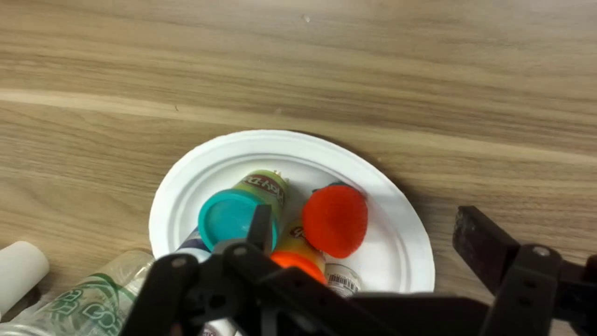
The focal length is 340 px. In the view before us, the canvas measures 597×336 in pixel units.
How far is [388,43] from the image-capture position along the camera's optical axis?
19.5cm

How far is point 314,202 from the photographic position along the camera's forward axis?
0.695ft

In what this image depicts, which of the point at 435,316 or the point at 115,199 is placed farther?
the point at 115,199

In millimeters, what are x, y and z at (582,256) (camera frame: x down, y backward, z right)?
(56, -221, 182)

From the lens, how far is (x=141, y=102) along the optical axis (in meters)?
0.25

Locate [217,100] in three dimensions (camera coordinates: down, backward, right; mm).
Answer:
(-48, -234, -56)

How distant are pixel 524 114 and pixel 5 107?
37.9 cm

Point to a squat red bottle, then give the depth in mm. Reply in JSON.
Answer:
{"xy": [336, 221], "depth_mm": 204}

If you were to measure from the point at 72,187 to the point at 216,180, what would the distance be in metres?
0.15

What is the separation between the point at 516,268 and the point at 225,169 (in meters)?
0.19

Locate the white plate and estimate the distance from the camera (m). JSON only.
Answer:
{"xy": [410, 233], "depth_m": 0.222}

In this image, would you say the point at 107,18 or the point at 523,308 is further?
the point at 107,18

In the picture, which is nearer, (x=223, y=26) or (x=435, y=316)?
(x=435, y=316)

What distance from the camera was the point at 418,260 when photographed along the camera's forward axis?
22.9cm

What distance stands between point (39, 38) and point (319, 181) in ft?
0.74

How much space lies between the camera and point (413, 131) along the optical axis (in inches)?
8.37

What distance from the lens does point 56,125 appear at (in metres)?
0.28

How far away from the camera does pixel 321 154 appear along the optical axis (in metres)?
0.21

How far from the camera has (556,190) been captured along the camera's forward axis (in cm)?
20.7
